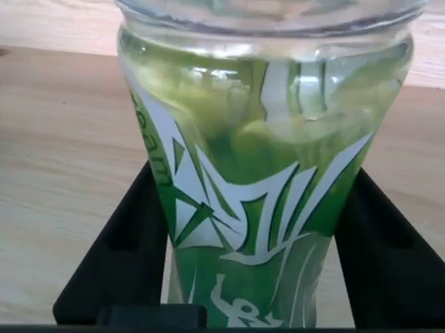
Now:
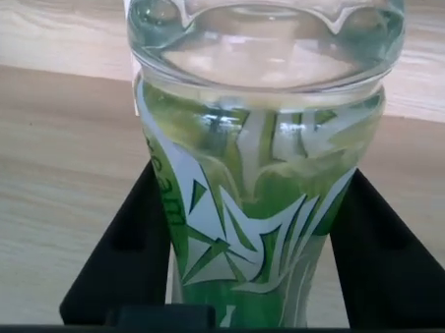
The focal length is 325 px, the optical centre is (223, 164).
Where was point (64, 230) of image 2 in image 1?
[105, 200]
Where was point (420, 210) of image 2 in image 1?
out of view
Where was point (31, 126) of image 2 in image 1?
[64, 104]
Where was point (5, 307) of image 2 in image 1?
[57, 270]
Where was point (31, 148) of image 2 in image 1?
[67, 125]
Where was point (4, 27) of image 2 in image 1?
[31, 9]
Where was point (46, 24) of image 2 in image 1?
[72, 4]
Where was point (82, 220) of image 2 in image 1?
[121, 191]
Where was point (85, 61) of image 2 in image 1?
[111, 41]
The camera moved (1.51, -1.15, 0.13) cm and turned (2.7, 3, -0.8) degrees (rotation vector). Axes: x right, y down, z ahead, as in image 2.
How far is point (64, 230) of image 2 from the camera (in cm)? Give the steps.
In image 1: (105, 200)
Lens distortion: small
Without the rotation = (105, 200) rotated by (-2.7, -3, 0.8) degrees = (84, 215)
Shift in x = 84 - 64 = 20 px
Pixels from centre = 84 - 223 = -139 px
Depth = (focal length * move right - pixels from centre * move ahead) / shift = (325 * 1.51 - (-139) * 0.13) / 20 = (490.75 - (-18.07)) / 20 = 508.82 / 20 = 25.4 cm
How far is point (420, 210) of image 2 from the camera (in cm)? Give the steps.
In image 1: out of view, so can't triangulate
Estimated depth ~ 27.7 cm
